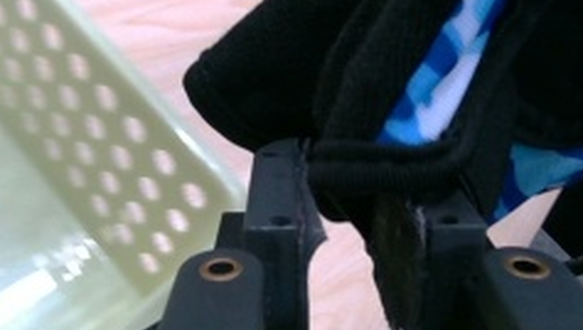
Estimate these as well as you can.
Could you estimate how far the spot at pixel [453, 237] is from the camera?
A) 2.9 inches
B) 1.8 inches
A) 2.9 inches
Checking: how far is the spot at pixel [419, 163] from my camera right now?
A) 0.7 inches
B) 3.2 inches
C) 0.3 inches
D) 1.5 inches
B) 3.2 inches
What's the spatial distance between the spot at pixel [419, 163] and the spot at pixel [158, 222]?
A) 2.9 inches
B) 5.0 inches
B) 5.0 inches
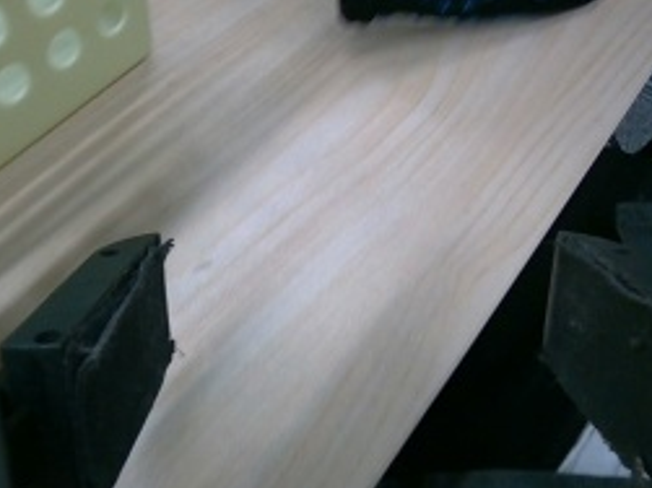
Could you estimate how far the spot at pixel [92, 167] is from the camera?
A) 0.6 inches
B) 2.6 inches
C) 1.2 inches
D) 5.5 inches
D) 5.5 inches
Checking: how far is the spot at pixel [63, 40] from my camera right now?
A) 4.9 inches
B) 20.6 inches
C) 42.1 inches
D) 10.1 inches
A) 4.9 inches
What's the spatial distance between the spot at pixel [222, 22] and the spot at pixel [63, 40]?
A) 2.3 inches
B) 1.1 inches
A) 2.3 inches
